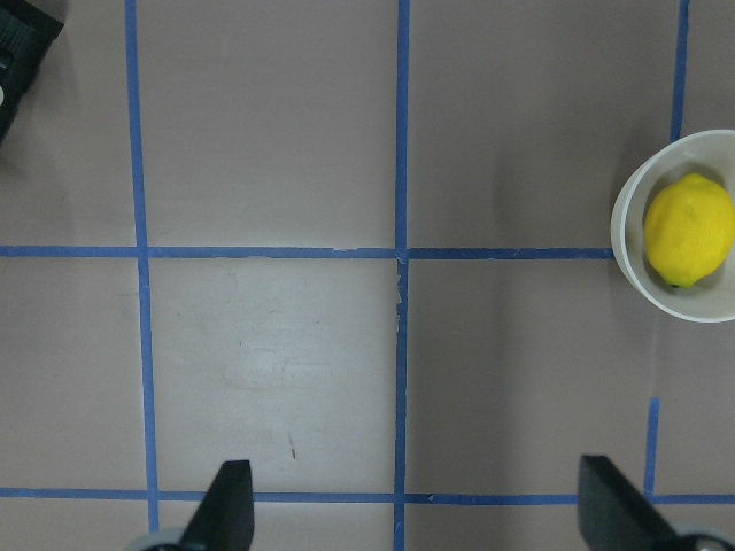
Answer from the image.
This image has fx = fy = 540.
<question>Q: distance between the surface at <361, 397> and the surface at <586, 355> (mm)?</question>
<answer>214 mm.</answer>
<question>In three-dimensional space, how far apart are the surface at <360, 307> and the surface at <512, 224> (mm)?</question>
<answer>157 mm.</answer>
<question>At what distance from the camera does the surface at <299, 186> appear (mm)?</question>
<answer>477 mm.</answer>
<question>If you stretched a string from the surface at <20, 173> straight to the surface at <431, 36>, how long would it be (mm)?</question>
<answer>382 mm.</answer>
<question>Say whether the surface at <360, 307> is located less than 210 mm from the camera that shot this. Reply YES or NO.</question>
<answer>NO.</answer>
